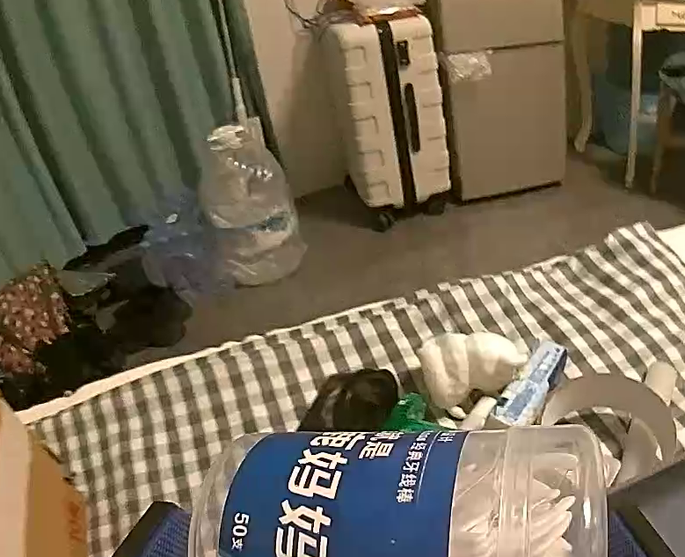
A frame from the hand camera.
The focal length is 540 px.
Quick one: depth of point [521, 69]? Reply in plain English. The range from the camera to point [521, 69] is 1.47 meters.
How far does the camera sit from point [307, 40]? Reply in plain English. The range from the camera to point [307, 40] is 1.71 meters.
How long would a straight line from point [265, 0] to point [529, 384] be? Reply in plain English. From point [265, 0] to point [529, 384] it is 1.71 meters.
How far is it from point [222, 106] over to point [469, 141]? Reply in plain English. Going straight from point [222, 106] to point [469, 141] covers 0.86 meters.
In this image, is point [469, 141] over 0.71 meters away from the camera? yep
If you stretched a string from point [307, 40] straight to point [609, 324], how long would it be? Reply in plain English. Between point [307, 40] and point [609, 324], the distance is 1.63 meters.
